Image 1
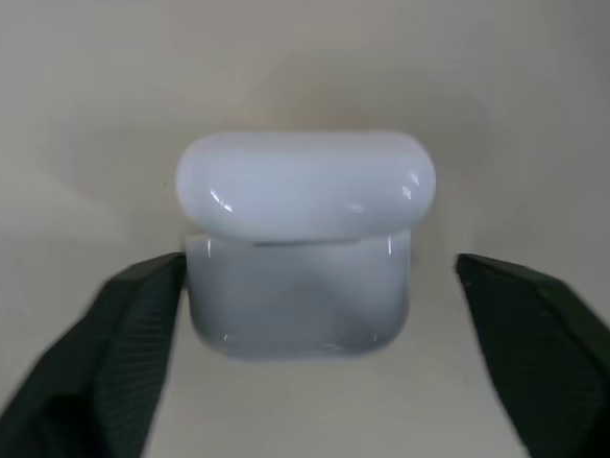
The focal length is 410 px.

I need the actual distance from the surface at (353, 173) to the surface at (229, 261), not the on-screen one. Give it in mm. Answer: 32 millimetres
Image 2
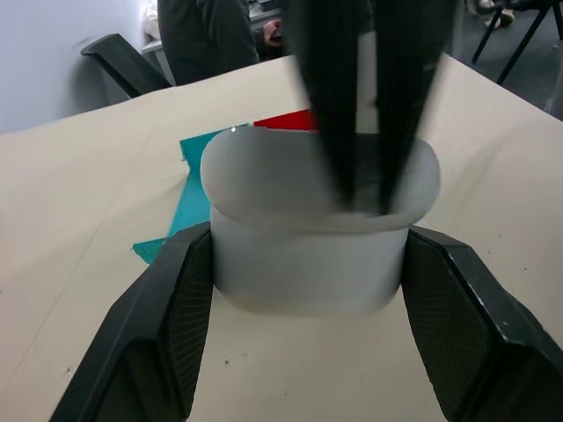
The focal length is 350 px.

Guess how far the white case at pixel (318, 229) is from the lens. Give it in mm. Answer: 76 millimetres
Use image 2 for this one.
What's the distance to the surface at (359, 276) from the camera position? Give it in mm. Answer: 83 millimetres
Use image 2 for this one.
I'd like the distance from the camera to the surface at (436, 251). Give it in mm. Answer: 74 millimetres
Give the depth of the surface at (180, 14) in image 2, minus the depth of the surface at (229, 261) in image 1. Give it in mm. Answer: 871 millimetres
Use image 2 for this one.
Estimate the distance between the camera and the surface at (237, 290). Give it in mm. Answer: 87 millimetres
